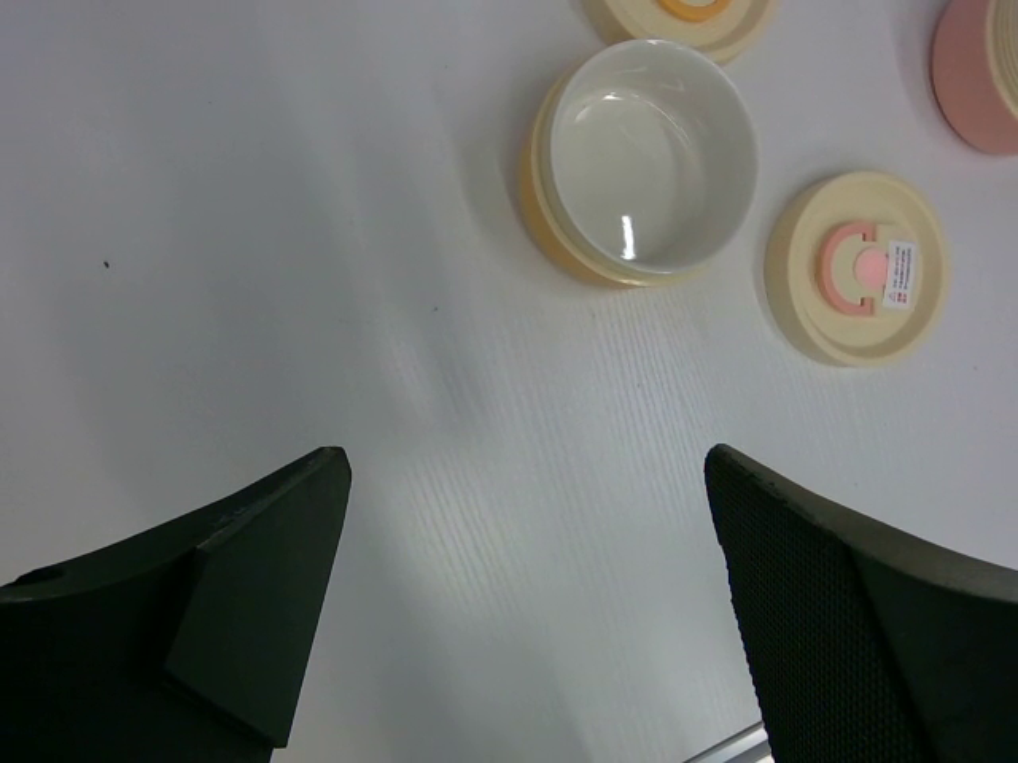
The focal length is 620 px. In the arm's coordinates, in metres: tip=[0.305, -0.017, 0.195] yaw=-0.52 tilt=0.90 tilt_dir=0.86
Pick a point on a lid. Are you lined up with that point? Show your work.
Lid: pixel (856, 274)
Spot straight below the gripper: (446, 421)
Error right in the image ≈ 0.237 m
Error up in the image ≈ 0.083 m
Image right, in the arm's axes = (cos(yaw), sin(yaw)) = (cos(-0.52), sin(-0.52)) = (0.868, -0.497)
Image up, in the arm's axes = (-sin(yaw), cos(yaw)) = (0.497, 0.868)
Move = error right * image right + error up * image up = 0.237 * (0.868, -0.497) + 0.083 * (0.497, 0.868) = (0.247, -0.046) m
New position = tip + move = (0.305, -0.017) + (0.247, -0.046) = (0.552, -0.063) m
Distance to move = sqrt(0.247^2 + (-0.046)^2) = 0.251 m
Lined up (within 0.02 m)? 0.251 >= 0.02, so no
